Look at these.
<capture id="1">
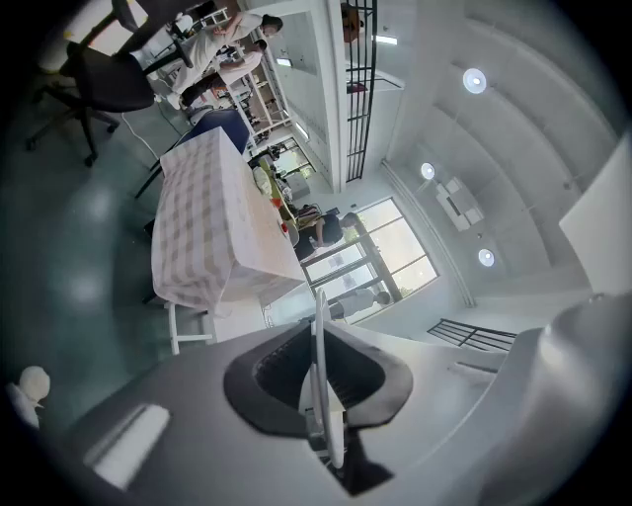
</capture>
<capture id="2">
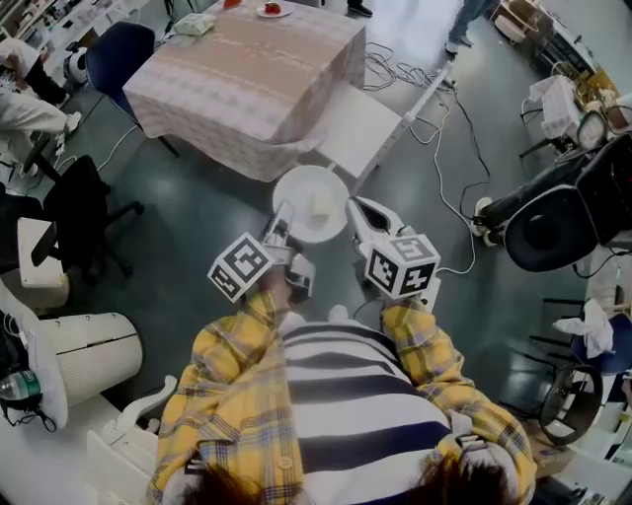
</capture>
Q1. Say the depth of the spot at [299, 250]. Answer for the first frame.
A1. 206 cm

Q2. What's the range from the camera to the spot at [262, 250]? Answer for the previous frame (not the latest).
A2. 46 cm

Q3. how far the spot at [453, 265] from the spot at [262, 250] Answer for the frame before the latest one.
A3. 570 cm

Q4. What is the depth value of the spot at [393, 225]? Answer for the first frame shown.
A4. 484 cm

